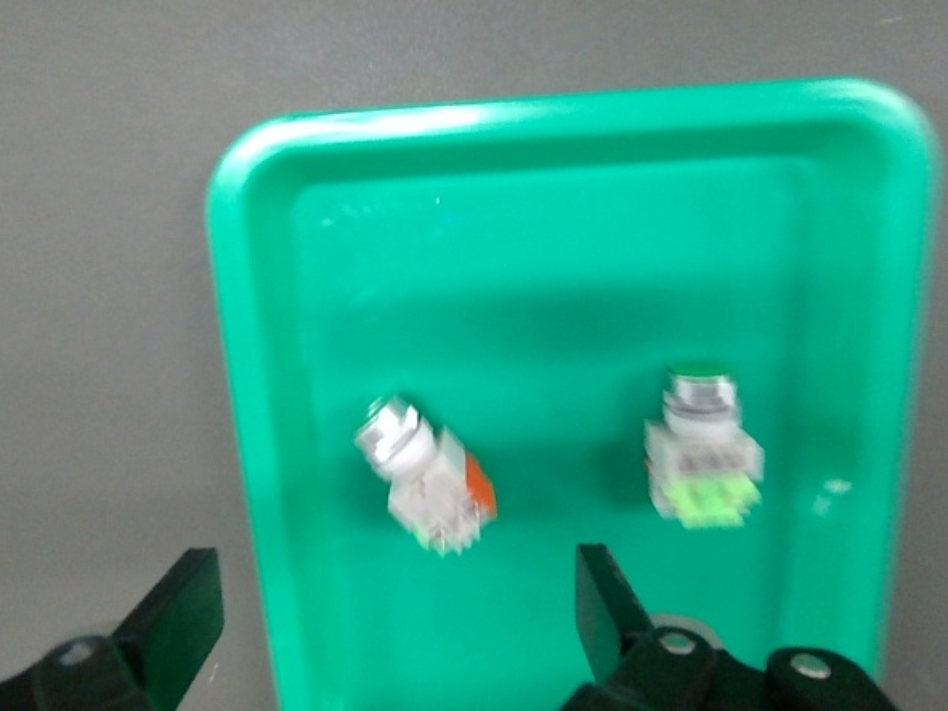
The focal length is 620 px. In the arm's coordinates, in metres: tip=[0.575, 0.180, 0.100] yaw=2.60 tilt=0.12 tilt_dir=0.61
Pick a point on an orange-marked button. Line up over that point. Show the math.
Orange-marked button: pixel (432, 479)
Spot straight below the gripper: (423, 468)
Offset right in the picture: about 0.004 m
Offset up in the picture: about -0.005 m
Picture right, in the arm's axes = (cos(yaw), sin(yaw)) = (cos(2.60), sin(2.60)) = (-0.857, 0.516)
Picture up, in the arm's axes = (-sin(yaw), cos(yaw)) = (-0.516, -0.857)
Move = offset right * picture right + offset up * picture up = 0.004 * (-0.857, 0.516) + (-0.005) * (-0.516, -0.857) = (-0.001, 0.006) m
Target = tip + move = (0.575, 0.180) + (-0.001, 0.006) = (0.574, 0.186) m
Distance to move = sqrt((-0.001)^2 + 0.006^2) = 0.006 m
Lined up before the move (within 0.02 m)? 0.006 < 0.02, so yes
